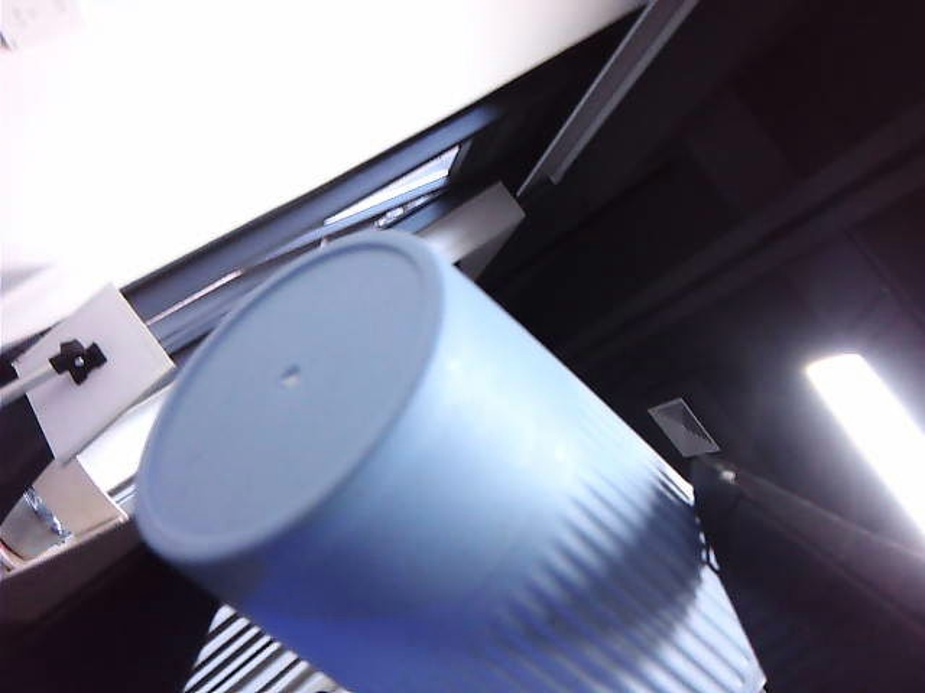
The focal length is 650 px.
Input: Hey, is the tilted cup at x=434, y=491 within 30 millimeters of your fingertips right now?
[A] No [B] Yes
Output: [A] No
